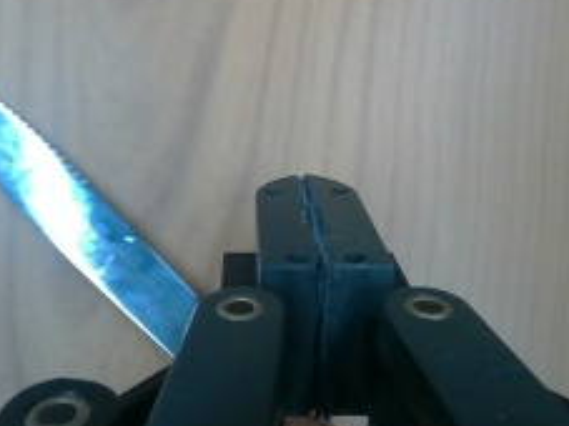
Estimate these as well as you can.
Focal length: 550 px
the serrated blade located at [43, 179] distance to camera (cm): 13
the spot at pixel [276, 389] distance to camera (cm): 6
the spot at pixel [111, 124] z-depth (cm): 13
